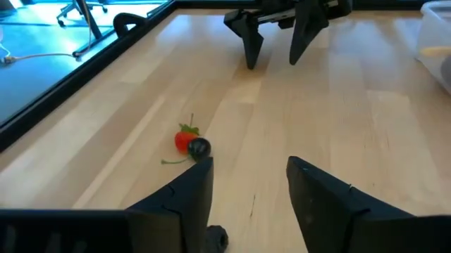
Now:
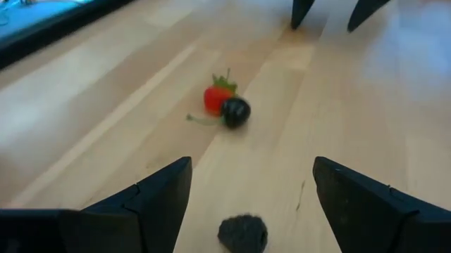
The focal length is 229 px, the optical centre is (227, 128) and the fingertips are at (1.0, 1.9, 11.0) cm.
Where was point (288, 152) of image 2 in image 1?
[243, 173]
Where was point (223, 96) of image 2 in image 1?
[188, 138]
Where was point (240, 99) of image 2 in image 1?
[202, 138]
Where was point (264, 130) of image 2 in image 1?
[224, 159]
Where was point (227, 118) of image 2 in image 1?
[193, 156]
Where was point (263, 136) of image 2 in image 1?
[223, 164]
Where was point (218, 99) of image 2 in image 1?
[185, 140]
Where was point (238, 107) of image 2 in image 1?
[200, 146]
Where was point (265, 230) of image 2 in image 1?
[225, 235]
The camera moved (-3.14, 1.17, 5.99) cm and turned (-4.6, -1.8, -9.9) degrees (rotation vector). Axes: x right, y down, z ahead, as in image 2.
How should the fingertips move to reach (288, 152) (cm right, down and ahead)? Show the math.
Match in image 1: (243, 173)
Lens distortion: small
Corrected for the turn = (243, 173) rotated by (4.6, 1.8, 9.9) degrees = (244, 157)
Shift in x = 244 - 288 = -44 px
Pixels from centre = 244 - 227 = 17 px
Depth = (focal length * move right - pixels from centre * move ahead) / shift = (229 * (-3.14) - 17 * 5.99) / (-44) = (-719.06 - 101.83) / (-44) = -820.89 / (-44) = 18.7 cm
Right of the camera = (x - centre x) * depth / focal length = (288 - 227) * 18.7 / 229 = 5.0 cm
Down from the camera = (y - centre y) * depth / focal length = (152 - 128) * 18.7 / 229 = 2.0 cm
Offset = (right, down, depth) - fingertips = (5.0, 2.0, 18.7) - (1.0, 1.9, 11.0) = (4.0, 0.1, 7.7) cm
Between the fingers? no
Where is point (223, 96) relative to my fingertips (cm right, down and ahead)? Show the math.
Match in image 1: (188, 138)
Lens distortion: small
Corrected for the turn = (188, 138) rotated by (4.6, 1.8, 9.9) degrees = (196, 113)
Shift in x = 196 - 223 = -27 px
Pixels from centre = 196 - 227 = -31 px
Depth = (focal length * move right - pixels from centre * move ahead) / shift = (229 * (-3.14) - (-31) * 5.99) / (-27) = (-719.06 - (-185.69)) / (-27) = -533.37 / (-27) = 19.8 cm
Right of the camera = (x - centre x) * depth / focal length = (223 - 227) * 19.8 / 229 = -0.3 cm
Down from the camera = (y - centre y) * depth / focal length = (96 - 128) * 19.8 / 229 = -2.8 cm
Offset = (right, down, depth) - fingertips = (-0.3, -2.8, 19.8) - (1.0, 1.9, 11.0) = (-1.3, -4.7, 8.8) cm
Between the fingers? no
